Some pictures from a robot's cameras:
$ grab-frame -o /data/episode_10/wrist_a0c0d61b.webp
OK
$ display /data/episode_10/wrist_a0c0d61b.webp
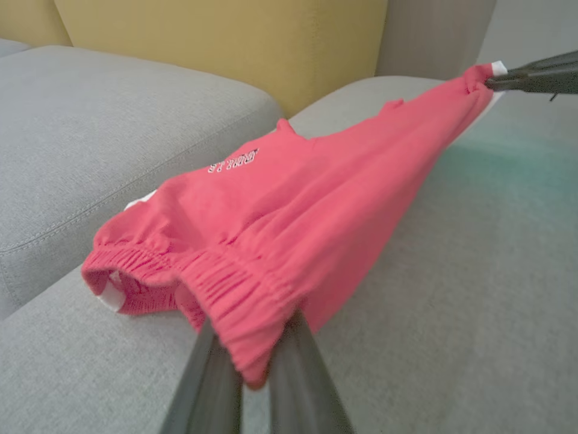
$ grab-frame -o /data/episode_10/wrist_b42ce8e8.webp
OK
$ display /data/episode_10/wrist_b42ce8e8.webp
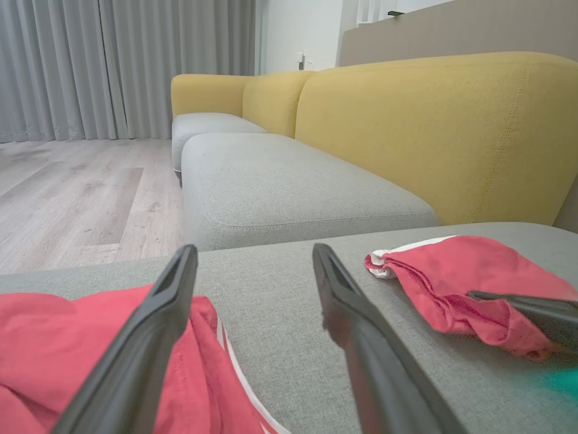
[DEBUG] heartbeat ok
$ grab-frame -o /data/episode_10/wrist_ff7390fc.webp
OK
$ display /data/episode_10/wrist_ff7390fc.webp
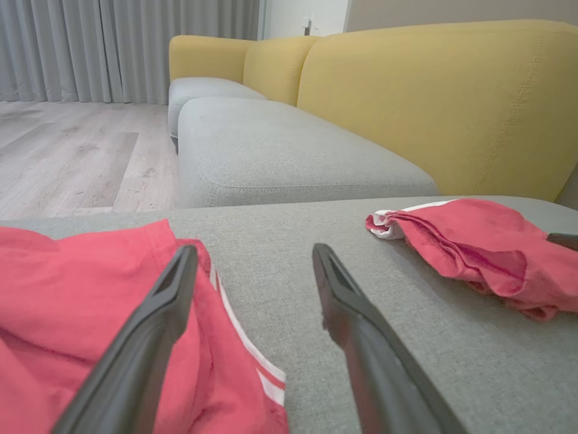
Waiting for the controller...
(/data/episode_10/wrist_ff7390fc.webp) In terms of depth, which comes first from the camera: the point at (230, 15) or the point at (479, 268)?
The point at (479, 268)
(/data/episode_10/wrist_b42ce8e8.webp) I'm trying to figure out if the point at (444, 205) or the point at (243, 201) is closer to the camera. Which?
The point at (243, 201)
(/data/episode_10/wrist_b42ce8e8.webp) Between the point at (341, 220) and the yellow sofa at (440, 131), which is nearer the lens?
The point at (341, 220)
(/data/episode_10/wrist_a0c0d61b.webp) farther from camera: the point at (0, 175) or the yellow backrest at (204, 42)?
The yellow backrest at (204, 42)
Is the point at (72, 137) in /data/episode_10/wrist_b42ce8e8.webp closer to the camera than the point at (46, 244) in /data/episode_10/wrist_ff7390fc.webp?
No
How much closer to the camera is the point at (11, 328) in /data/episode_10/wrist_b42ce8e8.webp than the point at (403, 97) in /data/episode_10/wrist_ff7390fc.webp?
721 mm
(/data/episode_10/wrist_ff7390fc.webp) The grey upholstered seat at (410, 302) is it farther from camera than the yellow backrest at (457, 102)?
No
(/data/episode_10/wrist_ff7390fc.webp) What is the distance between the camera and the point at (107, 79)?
2841 mm
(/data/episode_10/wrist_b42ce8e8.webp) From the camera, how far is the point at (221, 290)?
290 mm
